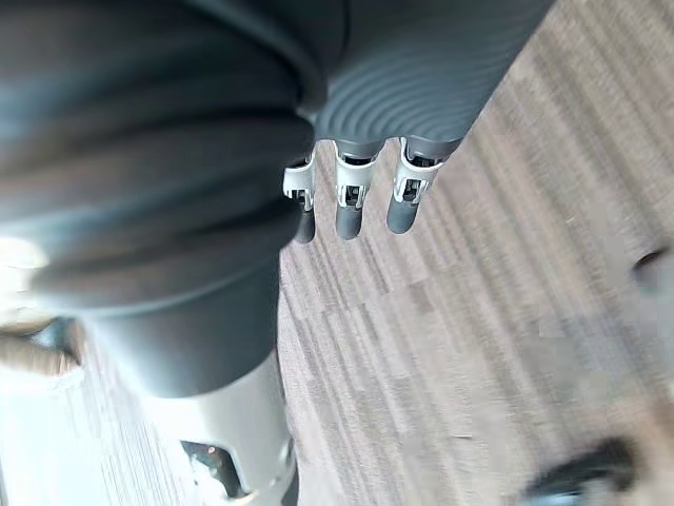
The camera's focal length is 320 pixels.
(1) From the camera's viewpoint, is the surface at 378,47 closer in than the surface at 574,399? True or false?
Solution: True
(2) Does the camera see the surface at 607,431 from a shorter distance than the surface at 313,23? True or false?
Solution: False
(3) The surface at 34,221 or the surface at 414,343: which one is farther away from the camera?
Solution: The surface at 414,343
(4) Between the surface at 34,221 and the surface at 414,343, what's the distance, in mm? Roughly is fine.
Solution: 660 mm
